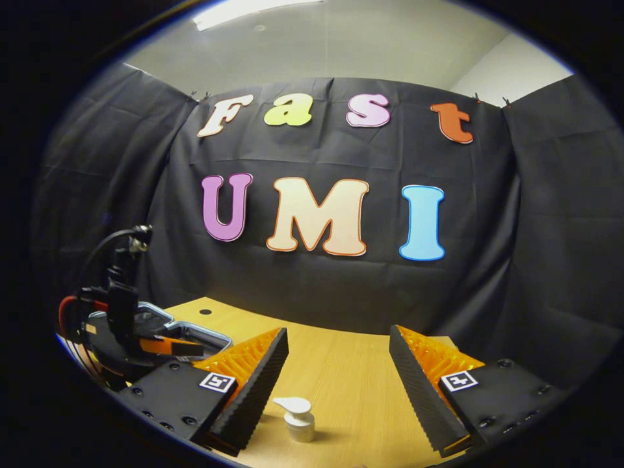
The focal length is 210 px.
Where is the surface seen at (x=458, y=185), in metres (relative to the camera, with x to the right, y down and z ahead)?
(0.552, -0.220, 0.631)

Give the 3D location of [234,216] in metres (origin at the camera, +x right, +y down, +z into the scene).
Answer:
(-0.321, -0.083, 0.811)

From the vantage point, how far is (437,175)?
0.66 meters

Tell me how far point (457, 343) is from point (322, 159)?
1043mm

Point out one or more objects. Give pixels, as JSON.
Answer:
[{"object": "white pump bottle", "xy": [299, 420]}]

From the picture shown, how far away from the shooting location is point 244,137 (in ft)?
2.83

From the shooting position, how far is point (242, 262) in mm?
808

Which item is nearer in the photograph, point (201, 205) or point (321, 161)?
point (321, 161)

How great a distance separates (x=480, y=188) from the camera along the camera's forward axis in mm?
600

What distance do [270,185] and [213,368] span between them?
2.583 feet

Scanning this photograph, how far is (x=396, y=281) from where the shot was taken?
667mm

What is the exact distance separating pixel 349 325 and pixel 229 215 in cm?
69.9

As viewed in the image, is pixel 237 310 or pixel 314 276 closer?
pixel 314 276

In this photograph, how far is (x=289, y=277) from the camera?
76.6 centimetres

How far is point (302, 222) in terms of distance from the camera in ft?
2.48

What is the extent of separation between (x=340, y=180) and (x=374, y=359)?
0.72 metres

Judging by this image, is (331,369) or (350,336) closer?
(331,369)

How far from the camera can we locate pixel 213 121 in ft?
3.07
